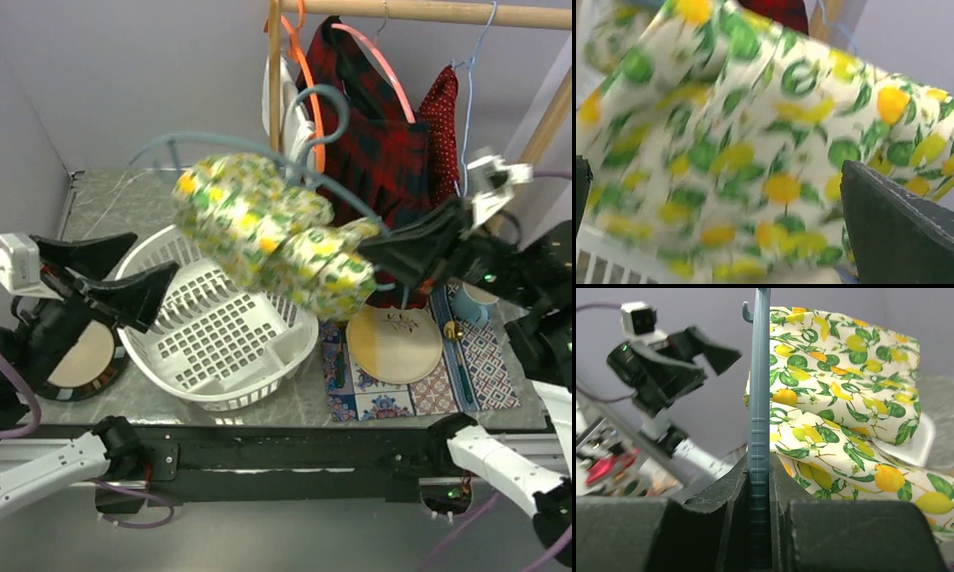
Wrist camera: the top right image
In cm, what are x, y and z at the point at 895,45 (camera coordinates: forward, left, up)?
(88.8, -25.9, 19.3)

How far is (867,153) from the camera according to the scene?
247 mm

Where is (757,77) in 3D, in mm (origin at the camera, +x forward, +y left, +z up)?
(214, 4, 32)

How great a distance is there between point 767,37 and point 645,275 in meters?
0.391

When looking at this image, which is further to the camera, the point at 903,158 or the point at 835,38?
the point at 835,38

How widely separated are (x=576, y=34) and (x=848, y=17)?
1.969 feet

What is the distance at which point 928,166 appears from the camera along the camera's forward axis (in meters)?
0.293

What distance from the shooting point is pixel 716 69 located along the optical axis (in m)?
0.211

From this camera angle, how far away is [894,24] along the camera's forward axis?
87.9 cm

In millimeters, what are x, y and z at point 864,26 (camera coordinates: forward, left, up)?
(921, -205, 241)

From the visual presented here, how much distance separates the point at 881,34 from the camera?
2.960ft

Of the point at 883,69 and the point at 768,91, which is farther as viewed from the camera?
the point at 883,69

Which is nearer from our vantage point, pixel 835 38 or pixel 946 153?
pixel 946 153

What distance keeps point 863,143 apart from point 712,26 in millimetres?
103

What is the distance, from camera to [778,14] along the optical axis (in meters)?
0.558

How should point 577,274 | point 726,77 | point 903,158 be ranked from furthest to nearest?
point 577,274, point 903,158, point 726,77

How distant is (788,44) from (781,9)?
1.164 feet

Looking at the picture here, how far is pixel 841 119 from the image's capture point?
23.6 cm

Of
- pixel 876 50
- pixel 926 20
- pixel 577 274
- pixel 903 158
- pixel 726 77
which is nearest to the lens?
pixel 726 77

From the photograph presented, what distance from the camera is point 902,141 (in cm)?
26.9

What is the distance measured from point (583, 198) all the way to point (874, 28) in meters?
0.855

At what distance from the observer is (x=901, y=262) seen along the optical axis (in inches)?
3.92

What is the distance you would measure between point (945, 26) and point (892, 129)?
657 millimetres
